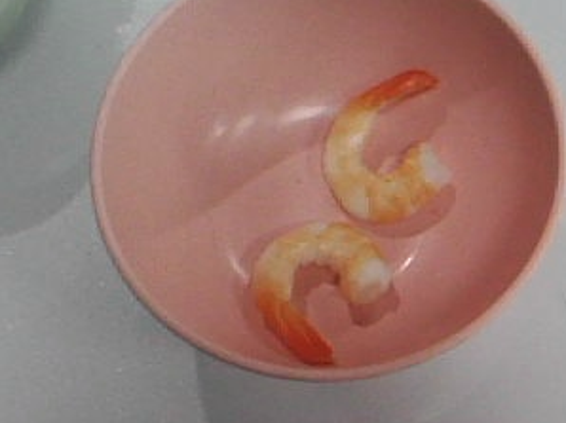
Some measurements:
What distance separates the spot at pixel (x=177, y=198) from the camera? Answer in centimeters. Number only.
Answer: 30.1
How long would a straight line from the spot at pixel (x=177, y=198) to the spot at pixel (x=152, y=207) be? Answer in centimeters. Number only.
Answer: 1.4
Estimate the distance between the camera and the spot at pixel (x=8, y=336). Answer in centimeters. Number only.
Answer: 32.2
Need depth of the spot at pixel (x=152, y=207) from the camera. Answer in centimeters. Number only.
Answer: 28.9
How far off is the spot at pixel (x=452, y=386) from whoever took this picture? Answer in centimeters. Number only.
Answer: 29.7
